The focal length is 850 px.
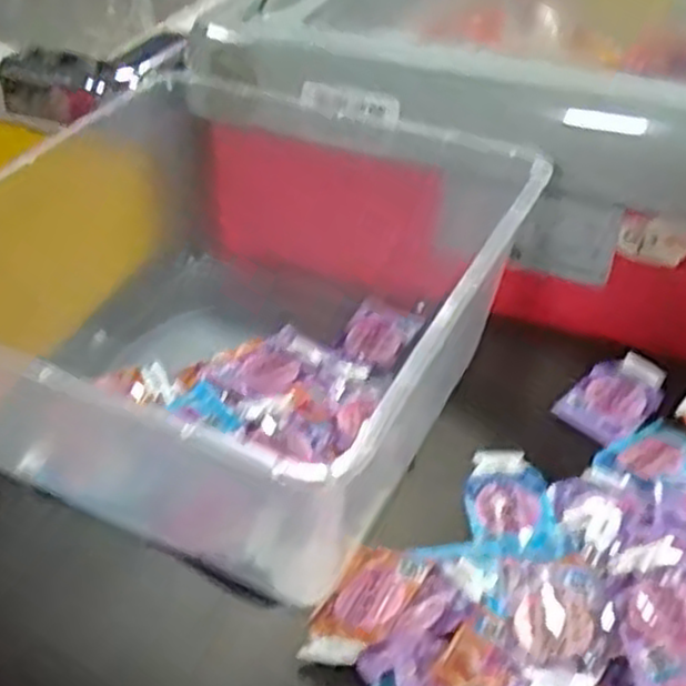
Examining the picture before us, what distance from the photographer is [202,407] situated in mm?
528

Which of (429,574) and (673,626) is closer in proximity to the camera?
(673,626)

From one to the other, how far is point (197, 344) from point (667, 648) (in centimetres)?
38.4

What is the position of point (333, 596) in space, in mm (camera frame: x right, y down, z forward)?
(-5, 134, 448)

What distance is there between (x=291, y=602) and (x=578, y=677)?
0.15 metres

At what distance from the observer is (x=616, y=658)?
39.7 centimetres

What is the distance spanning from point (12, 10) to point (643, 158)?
1531 mm

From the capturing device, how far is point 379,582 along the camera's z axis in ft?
1.45

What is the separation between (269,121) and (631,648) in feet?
1.37

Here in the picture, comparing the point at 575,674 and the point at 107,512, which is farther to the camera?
the point at 107,512

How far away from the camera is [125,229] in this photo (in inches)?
26.92

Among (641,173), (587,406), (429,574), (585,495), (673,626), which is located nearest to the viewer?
(673,626)

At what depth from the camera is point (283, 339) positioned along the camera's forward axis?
1.969ft

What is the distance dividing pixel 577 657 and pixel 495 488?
12.3 cm

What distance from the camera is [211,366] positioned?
571 millimetres

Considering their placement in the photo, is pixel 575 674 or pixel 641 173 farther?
pixel 641 173

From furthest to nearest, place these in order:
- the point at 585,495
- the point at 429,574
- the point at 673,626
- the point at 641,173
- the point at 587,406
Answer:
the point at 641,173 > the point at 587,406 > the point at 585,495 > the point at 429,574 > the point at 673,626

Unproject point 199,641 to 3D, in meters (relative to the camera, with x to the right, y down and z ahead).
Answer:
(-0.100, 0.208, 0.590)

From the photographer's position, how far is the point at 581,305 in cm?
60.8

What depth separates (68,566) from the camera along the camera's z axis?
0.55 m

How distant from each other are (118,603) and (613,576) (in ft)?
1.06

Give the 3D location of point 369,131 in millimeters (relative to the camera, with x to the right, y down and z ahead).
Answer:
(18, -144, 577)

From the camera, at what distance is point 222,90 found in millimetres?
624
